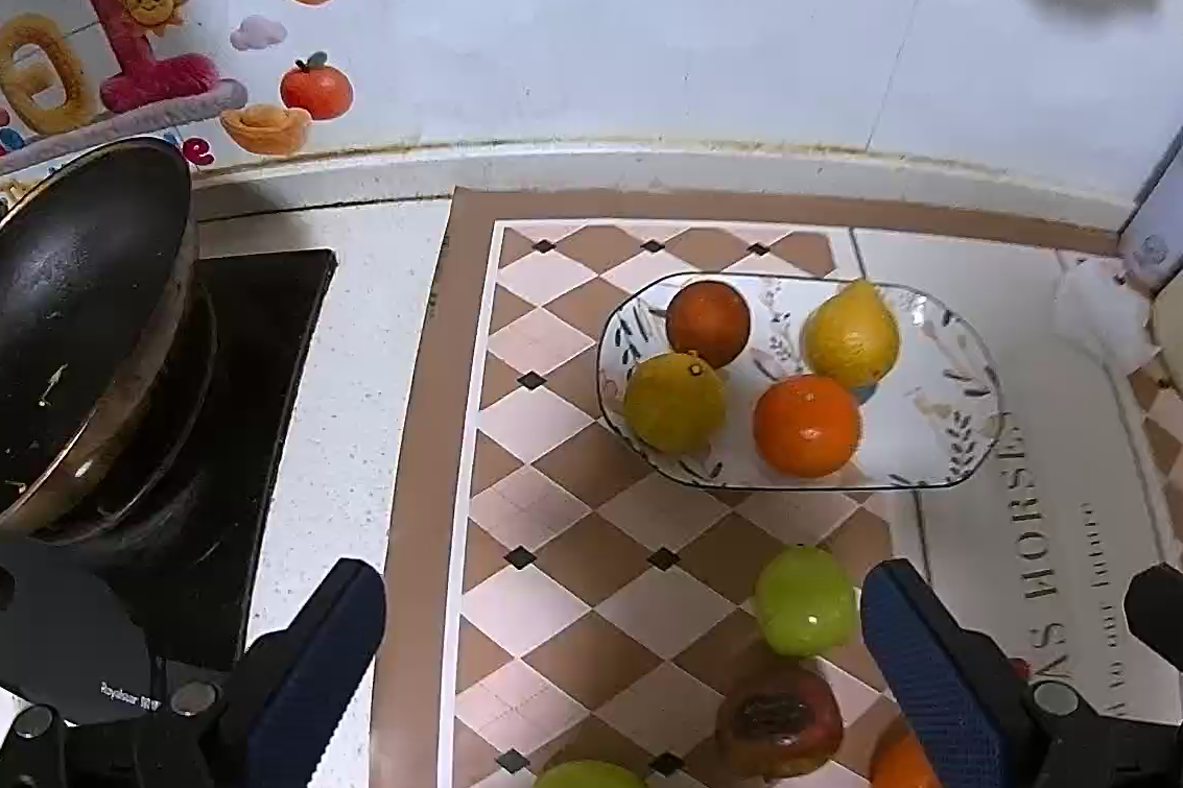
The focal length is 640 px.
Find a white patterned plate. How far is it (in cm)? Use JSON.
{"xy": [948, 395], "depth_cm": 41.5}
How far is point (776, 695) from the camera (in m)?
0.277
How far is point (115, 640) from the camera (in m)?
0.315
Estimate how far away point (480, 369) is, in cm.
43.3
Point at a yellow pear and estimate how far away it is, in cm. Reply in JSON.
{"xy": [849, 334], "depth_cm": 37.7}
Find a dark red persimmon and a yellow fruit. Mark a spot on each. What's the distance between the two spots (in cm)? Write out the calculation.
Dark red persimmon: pixel (778, 722), depth: about 26.7 cm
Yellow fruit: pixel (676, 402), depth: about 35.3 cm
Offset across the image: about 15.7 cm
Depth offset = 35.3 - 26.7 = 8.6 cm
Distance = sqrt(offset across the image^2 + depth offset^2) = sqrt(15.7^2 + 8.6^2) = 17.9 cm
